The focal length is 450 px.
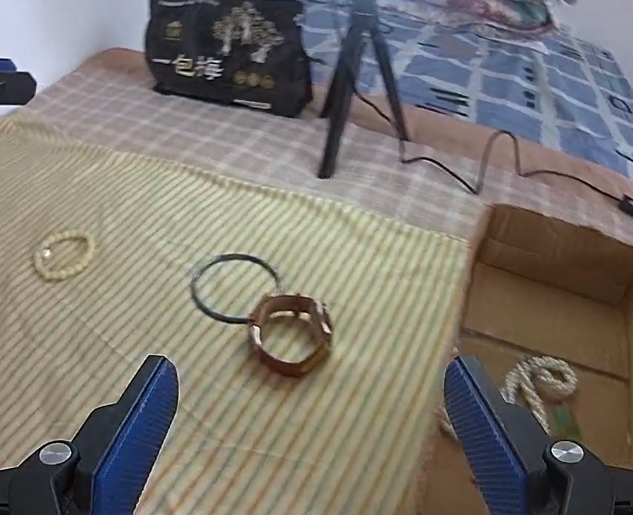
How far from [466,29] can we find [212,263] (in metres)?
0.974

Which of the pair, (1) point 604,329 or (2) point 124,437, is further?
(1) point 604,329

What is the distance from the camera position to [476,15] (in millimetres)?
966

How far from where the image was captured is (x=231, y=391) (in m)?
0.278

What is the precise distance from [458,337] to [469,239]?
12.5cm

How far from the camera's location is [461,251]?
38.5 centimetres

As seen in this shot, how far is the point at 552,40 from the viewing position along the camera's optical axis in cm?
110.8

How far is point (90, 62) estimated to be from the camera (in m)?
0.641

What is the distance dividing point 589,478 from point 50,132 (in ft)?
1.983

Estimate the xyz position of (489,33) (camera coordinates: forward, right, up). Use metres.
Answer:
(0.980, 0.436, 0.557)

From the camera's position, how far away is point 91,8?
60.4 centimetres

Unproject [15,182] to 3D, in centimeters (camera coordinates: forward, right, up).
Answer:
(41.3, -33.1, 8.0)

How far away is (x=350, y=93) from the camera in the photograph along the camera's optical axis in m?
0.440

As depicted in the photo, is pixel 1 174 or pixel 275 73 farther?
pixel 275 73

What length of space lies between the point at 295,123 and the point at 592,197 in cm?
37.7

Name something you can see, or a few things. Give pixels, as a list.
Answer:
- brown hexagonal bangle [293, 335]
- thin dark ring [236, 289]

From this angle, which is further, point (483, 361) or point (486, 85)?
point (486, 85)

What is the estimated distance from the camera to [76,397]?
26.2 cm
